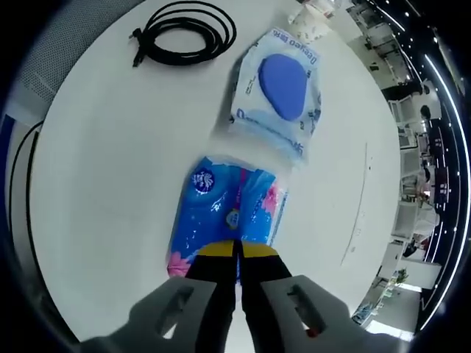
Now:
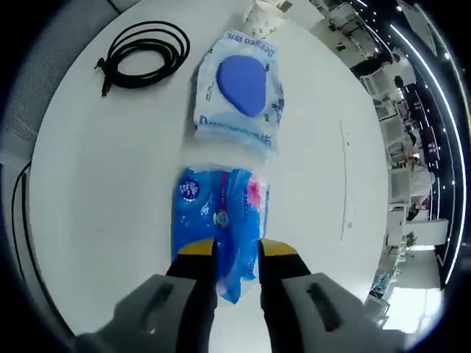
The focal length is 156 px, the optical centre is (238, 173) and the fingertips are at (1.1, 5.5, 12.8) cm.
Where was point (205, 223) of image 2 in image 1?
[214, 220]
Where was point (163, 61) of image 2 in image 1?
[204, 44]
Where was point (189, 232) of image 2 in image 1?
[194, 227]
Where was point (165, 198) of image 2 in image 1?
[177, 185]
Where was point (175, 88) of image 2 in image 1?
[213, 74]
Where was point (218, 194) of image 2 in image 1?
[234, 192]
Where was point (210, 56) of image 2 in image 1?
[255, 49]
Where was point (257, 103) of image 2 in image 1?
[295, 108]
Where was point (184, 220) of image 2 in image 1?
[191, 212]
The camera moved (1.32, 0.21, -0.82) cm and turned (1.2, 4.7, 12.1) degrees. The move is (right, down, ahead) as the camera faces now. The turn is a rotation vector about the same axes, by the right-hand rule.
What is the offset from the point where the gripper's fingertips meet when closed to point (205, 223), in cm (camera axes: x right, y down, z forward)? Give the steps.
In image 1: (214, 220)
Lens distortion: too large to triangulate
Estimated depth ≈ 13.9 cm
Right of the camera ≈ -3.0 cm
Down from the camera ≈ 4.7 cm
Offset = (right, down, depth) - fingertips = (-3.0, 4.7, 13.9) - (1.1, 5.5, 12.8) = (-4.1, -0.8, 1.1) cm
Would closing now pinch that exact spot? maybe
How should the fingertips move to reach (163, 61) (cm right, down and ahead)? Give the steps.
In image 1: (204, 44)
Lens distortion: too large to triangulate
Estimated depth ≈ 15.0 cm
Right of the camera ≈ -10.0 cm
Down from the camera ≈ -15.0 cm
Offset = (right, down, depth) - fingertips = (-10.0, -15.0, 15.0) - (1.1, 5.5, 12.8) = (-11.1, -20.5, 2.2) cm
Would closing now pinch that exact spot? no
